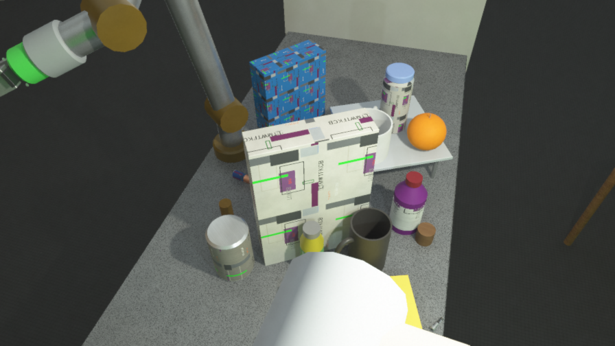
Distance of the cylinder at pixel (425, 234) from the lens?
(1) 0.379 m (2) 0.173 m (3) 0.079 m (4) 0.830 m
(4) 0.830 m
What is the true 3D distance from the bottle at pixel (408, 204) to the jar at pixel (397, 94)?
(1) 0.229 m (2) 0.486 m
(1) 0.229 m
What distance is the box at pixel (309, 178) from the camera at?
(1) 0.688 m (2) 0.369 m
(1) 0.688 m
